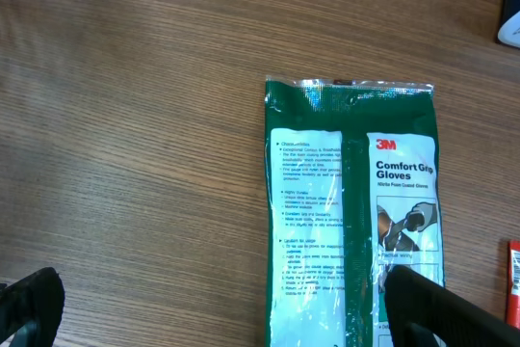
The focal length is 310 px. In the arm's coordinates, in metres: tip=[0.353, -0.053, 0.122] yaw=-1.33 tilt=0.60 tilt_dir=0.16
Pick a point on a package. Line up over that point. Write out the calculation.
Package: pixel (352, 149)
Where the gripper would land: (214, 247)
Offset right in the image: about 0.101 m
Offset up in the image: about 0.071 m
Image right, in the arm's axes = (cos(yaw), sin(yaw)) = (cos(-1.33), sin(-1.33)) = (0.238, -0.971)
Image up, in the arm's axes = (-sin(yaw), cos(yaw)) = (0.971, 0.238)
Move = offset right * image right + offset up * image up = 0.101 * (0.238, -0.971) + 0.071 * (0.971, 0.238) = (0.093, -0.081) m
Target = tip + move = (0.353, -0.053) + (0.093, -0.081) = (0.446, -0.134) m
Distance to move = sqrt(0.093^2 + (-0.081)^2) = 0.123 m
Lined up before moving (within 0.02 m)? 0.123 >= 0.02, so no
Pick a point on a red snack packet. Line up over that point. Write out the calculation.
Red snack packet: pixel (519, 318)
Where the gripper would land: (214, 247)
Offset right in the image: about 0.224 m
Offset up in the image: about -0.051 m
Image right, in the arm's axes = (cos(yaw), sin(yaw)) = (cos(-1.33), sin(-1.33)) = (0.238, -0.971)
Image up, in the arm's axes = (-sin(yaw), cos(yaw)) = (0.971, 0.238)
Move = offset right * image right + offset up * image up = 0.224 * (0.238, -0.971) + (-0.051) * (0.971, 0.238) = (0.004, -0.230) m
Target = tip + move = (0.353, -0.053) + (0.004, -0.230) = (0.357, -0.283) m
Distance to move = sqrt(0.004^2 + (-0.230)^2) = 0.230 m
Lined up before moving (within 0.02 m)? 0.230 >= 0.02, so no
